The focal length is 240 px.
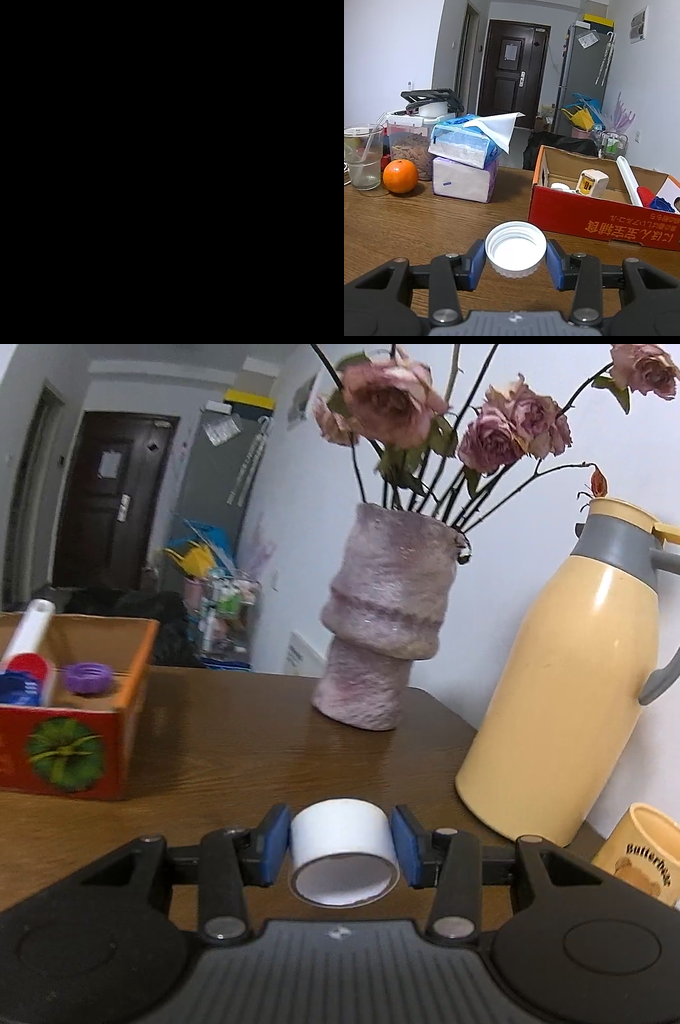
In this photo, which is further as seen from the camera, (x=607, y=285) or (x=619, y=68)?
(x=619, y=68)

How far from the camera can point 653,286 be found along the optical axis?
0.075 metres

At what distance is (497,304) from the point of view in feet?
0.705

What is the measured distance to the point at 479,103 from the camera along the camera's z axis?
4.646 metres

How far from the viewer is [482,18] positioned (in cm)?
373.1

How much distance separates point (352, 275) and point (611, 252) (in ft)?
1.126

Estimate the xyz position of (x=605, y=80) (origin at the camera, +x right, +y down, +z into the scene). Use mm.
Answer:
(1157, -1113, 2709)

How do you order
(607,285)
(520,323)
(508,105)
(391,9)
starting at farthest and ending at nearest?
(508,105) > (391,9) > (607,285) > (520,323)

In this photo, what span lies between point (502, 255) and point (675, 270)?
30.3 cm

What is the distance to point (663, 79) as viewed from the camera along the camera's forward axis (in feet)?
4.500

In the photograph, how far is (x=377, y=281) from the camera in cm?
7.5

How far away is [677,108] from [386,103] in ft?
9.346

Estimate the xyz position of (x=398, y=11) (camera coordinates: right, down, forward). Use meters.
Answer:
(-1.313, -1.836, 2.135)

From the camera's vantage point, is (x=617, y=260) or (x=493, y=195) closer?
(x=617, y=260)

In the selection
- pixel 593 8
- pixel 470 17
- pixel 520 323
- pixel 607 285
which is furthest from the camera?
pixel 470 17

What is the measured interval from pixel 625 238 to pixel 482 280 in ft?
0.739

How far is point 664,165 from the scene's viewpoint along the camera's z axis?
1.282 m

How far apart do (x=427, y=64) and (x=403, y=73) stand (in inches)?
11.99

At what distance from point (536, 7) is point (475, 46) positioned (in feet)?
4.889

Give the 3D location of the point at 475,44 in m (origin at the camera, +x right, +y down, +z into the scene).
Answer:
(-0.620, -2.116, 3.728)

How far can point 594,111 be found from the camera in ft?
7.224

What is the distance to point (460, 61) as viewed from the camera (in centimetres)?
338.2
